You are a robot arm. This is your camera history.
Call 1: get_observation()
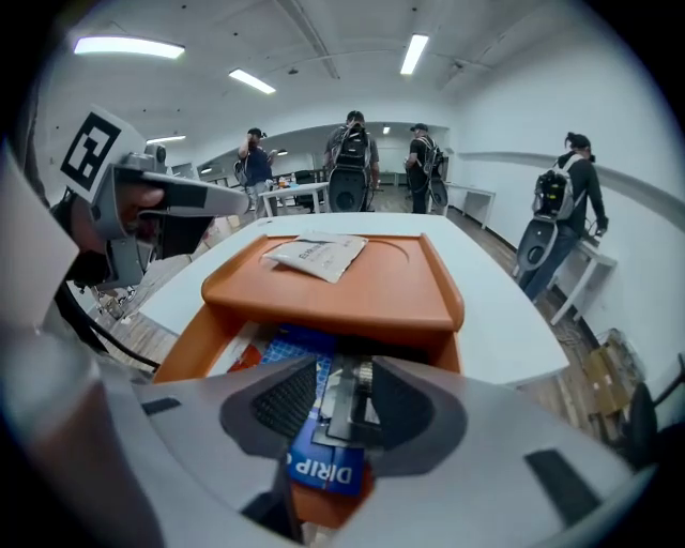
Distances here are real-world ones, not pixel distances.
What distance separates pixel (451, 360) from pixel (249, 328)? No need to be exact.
19 centimeters
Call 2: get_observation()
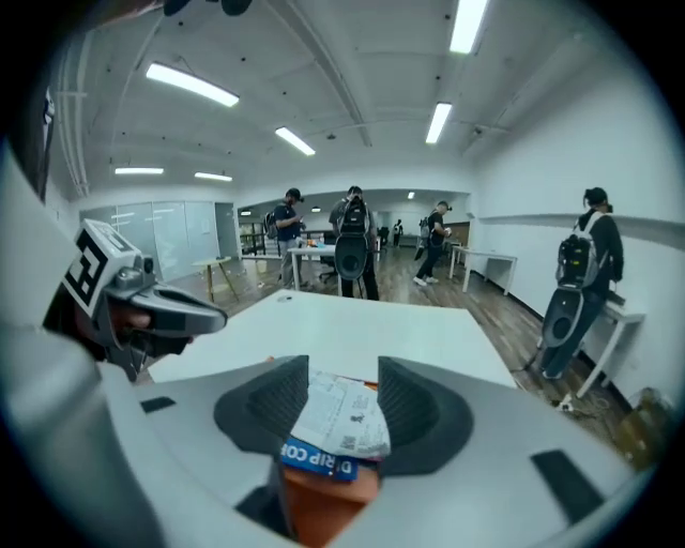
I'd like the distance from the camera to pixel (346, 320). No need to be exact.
48 centimeters
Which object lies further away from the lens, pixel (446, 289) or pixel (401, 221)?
pixel (401, 221)
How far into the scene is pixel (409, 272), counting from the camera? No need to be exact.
376 centimeters
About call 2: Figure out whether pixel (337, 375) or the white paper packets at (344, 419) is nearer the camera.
the white paper packets at (344, 419)
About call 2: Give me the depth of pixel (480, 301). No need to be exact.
211 centimeters
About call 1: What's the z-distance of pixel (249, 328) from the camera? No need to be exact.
16 centimeters
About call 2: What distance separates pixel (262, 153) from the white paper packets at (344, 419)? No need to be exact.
601 centimeters
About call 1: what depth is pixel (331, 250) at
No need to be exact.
18 centimeters
